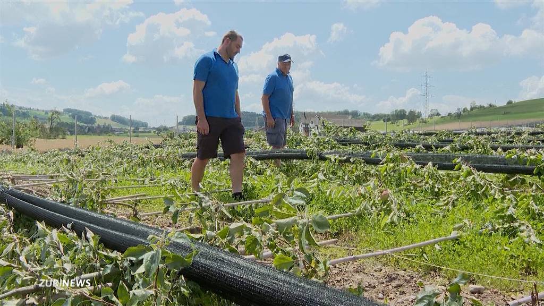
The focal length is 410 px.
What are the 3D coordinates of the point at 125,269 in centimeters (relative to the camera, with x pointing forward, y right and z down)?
(176, -63, 50)

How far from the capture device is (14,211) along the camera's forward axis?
9.46 ft

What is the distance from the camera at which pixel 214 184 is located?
445 centimetres

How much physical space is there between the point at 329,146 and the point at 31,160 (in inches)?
276

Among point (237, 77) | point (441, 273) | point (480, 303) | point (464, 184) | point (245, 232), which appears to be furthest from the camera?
point (237, 77)

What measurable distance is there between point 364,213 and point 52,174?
11.8 ft

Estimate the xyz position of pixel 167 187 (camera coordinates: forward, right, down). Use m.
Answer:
(4.33, -1.10, 0.37)

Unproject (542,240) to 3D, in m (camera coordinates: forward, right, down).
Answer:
(2.49, 1.63, 0.53)

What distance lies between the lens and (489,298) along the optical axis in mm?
1973

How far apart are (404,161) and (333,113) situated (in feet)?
242

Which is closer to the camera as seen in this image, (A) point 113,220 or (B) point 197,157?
(A) point 113,220

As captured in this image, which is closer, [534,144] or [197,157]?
[197,157]

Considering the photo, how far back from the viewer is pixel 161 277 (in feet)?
4.80

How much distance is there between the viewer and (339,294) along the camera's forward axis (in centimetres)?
135

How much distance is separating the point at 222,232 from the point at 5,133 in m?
30.0

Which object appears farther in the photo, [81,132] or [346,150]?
[81,132]

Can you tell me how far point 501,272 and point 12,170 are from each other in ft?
24.9

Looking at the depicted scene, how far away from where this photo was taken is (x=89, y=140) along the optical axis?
18.8 meters

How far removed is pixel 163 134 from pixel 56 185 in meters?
9.78

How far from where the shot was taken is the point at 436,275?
2.23 m

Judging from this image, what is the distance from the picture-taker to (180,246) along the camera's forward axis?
5.65ft

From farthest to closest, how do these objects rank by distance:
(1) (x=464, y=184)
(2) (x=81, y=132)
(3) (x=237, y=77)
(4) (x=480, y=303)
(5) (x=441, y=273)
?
(2) (x=81, y=132) → (3) (x=237, y=77) → (1) (x=464, y=184) → (5) (x=441, y=273) → (4) (x=480, y=303)

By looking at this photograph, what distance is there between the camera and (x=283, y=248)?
1.80 meters
